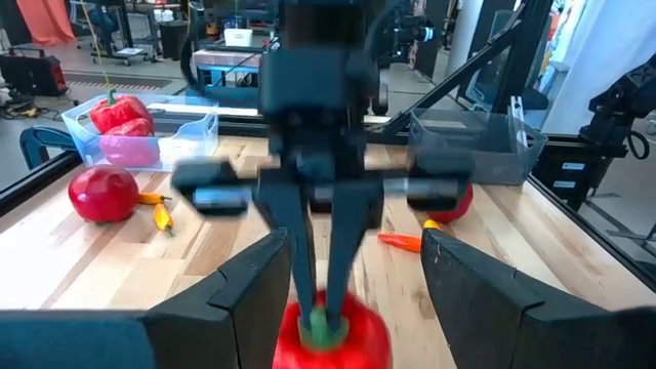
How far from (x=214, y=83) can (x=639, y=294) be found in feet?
5.42

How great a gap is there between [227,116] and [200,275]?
0.45 m

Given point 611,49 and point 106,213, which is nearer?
point 106,213

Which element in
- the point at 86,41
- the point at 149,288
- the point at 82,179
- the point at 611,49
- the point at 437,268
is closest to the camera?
the point at 437,268

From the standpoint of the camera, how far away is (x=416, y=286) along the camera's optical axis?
0.33 meters

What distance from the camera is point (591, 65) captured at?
2319 mm

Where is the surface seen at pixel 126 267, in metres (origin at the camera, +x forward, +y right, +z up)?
(0.327, -0.202, -0.079)

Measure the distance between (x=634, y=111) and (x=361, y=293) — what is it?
693 mm

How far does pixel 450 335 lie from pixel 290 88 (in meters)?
0.12

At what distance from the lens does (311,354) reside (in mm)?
176

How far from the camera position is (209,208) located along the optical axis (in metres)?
0.22

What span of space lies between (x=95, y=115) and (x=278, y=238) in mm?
559

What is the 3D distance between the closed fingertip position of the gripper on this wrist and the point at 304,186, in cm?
9.7

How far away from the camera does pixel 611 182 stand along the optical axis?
2.66 meters

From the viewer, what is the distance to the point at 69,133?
0.50 meters

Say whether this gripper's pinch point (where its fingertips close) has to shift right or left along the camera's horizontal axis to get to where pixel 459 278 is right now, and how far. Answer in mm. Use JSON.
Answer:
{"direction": "right", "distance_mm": 21}

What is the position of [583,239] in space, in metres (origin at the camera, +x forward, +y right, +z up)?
(0.422, 0.326, -0.067)

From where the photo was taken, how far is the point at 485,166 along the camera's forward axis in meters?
0.52

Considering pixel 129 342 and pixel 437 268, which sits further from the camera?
pixel 437 268

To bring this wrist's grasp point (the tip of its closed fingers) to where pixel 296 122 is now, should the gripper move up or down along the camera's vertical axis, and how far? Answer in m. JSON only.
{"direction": "up", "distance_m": 0.054}

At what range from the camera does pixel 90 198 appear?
357 mm

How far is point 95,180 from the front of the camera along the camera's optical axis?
14.30 inches

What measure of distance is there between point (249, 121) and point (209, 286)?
0.66 m

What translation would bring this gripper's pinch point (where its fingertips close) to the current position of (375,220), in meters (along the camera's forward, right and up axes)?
(0.097, 0.018, -0.002)

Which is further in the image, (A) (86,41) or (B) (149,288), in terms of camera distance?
(A) (86,41)

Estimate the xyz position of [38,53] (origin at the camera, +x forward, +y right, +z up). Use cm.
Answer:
(339.4, -301.0, 138.1)

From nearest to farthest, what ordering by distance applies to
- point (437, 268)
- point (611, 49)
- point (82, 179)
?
point (437, 268) → point (82, 179) → point (611, 49)
